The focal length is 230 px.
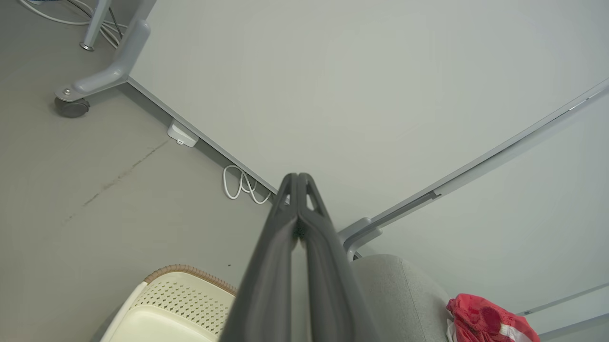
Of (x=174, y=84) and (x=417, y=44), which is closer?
(x=417, y=44)

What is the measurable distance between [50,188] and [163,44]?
1.424ft

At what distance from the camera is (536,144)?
709 mm

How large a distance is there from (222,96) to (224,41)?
0.152 metres

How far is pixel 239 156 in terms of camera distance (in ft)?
2.615

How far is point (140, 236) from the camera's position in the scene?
51.4 centimetres

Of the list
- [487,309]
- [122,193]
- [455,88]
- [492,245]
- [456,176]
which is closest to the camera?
[487,309]

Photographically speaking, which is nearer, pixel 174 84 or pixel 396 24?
pixel 396 24

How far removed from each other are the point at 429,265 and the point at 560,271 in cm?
64.9

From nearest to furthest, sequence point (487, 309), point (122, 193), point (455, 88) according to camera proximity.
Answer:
point (487, 309), point (122, 193), point (455, 88)

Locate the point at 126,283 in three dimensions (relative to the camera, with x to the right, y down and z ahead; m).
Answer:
(-0.354, 0.237, 0.445)

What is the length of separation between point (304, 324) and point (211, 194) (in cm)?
48.4

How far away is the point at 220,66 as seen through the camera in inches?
25.24

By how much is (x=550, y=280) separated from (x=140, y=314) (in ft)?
5.536

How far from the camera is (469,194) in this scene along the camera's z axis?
833 millimetres

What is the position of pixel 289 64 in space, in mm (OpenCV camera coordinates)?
(-40, -272, 631)

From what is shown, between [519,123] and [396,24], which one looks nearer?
[396,24]

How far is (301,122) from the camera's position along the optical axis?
720 millimetres

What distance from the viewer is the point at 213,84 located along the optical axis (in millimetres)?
670

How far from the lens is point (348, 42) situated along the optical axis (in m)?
0.595

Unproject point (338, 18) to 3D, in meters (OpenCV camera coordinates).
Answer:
(0.084, -0.362, 0.567)

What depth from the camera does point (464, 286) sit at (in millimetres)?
1137

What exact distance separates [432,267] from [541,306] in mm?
754
